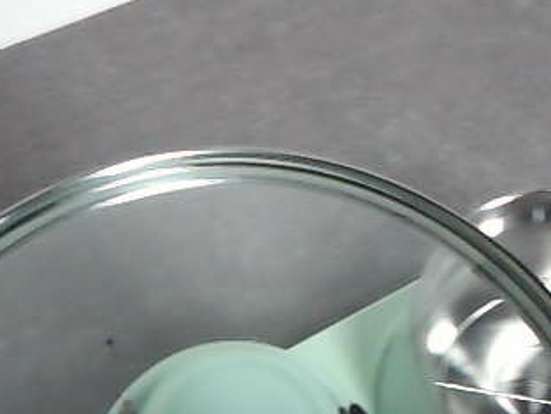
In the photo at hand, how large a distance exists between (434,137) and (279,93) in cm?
11.0

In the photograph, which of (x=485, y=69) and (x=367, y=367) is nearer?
(x=367, y=367)

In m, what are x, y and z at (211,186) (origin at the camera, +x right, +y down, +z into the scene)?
(-0.015, -0.005, 0.185)

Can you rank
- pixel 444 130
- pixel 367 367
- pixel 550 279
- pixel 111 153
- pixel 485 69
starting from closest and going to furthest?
pixel 550 279 → pixel 367 367 → pixel 111 153 → pixel 444 130 → pixel 485 69

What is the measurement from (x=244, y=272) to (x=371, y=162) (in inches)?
5.59

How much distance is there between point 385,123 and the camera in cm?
55.7

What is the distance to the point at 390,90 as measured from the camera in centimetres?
57.4

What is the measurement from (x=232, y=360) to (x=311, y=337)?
12.17 inches

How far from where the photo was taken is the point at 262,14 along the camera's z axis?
1.981 feet

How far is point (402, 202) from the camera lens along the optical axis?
7.19 inches

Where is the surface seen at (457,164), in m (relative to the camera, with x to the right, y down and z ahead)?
(0.122, -0.029, 0.543)

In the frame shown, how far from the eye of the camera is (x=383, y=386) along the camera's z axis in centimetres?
38.6

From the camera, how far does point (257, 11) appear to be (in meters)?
0.606

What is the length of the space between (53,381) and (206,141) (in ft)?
0.692

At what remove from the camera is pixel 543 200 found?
1.163 ft

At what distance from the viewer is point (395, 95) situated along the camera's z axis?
1.875 ft

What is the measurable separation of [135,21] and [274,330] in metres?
0.273

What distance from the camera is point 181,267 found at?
395 mm

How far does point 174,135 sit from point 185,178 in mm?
355

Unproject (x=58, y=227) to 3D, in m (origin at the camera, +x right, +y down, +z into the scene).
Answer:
(-0.048, 0.004, 0.176)

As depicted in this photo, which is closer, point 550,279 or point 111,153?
point 550,279

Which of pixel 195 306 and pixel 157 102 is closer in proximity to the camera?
pixel 195 306

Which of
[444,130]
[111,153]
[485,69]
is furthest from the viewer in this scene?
[485,69]
